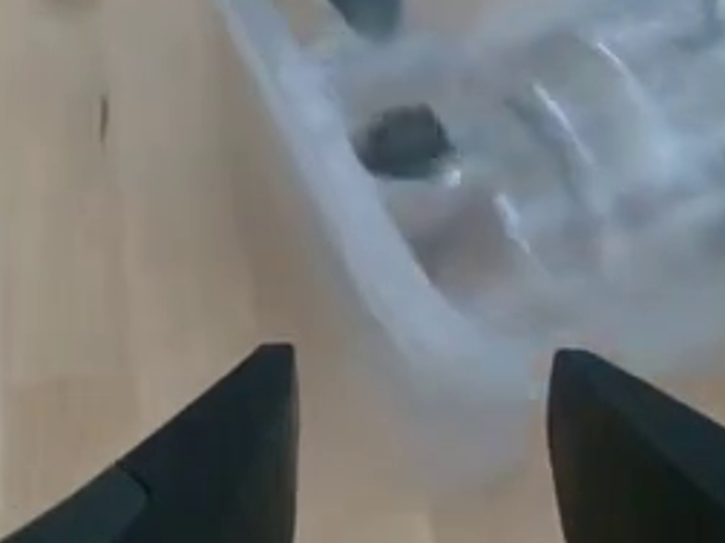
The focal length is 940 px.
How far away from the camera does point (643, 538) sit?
86mm

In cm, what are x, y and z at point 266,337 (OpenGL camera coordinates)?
(-3.6, -2.5, -35.1)

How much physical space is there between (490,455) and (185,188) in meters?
0.163

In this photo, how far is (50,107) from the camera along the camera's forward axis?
0.402 meters

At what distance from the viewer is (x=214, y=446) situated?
0.259 feet

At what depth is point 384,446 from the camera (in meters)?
0.331

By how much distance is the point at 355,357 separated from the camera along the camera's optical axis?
0.349m

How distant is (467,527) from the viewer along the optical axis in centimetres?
31.8

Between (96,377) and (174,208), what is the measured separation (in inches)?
3.12

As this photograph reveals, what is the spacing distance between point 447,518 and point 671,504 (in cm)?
24.8

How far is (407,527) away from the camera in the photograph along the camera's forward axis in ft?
1.039

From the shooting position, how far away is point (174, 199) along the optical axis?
0.381 m

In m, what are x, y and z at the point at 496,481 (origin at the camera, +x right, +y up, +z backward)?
(0.046, -0.073, -0.328)

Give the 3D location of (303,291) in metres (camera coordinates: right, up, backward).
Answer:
(-0.023, -0.008, -0.363)

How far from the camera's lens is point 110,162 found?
1.276ft
